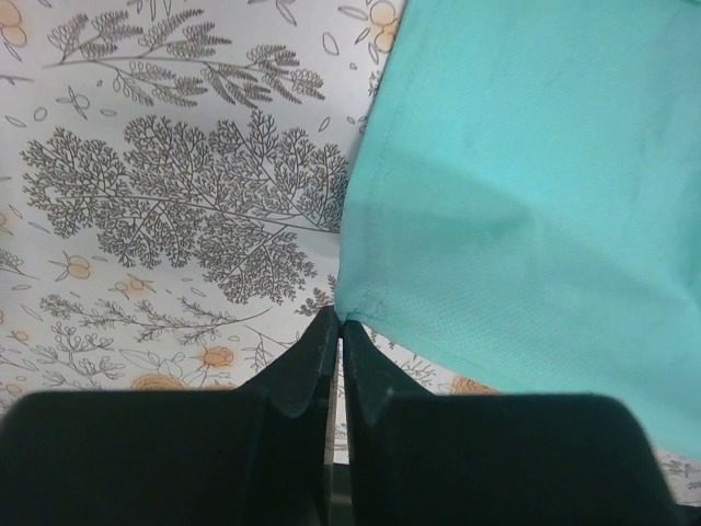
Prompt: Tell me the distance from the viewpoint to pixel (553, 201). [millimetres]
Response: about 205 mm

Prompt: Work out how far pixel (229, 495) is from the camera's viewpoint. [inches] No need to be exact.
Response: about 1 in

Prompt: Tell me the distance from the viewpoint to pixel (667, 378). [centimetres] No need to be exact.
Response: about 26 cm

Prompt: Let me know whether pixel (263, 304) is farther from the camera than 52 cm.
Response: no

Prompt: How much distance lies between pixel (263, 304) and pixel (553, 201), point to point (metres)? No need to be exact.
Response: about 0.16 m

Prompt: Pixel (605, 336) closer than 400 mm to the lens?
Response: yes

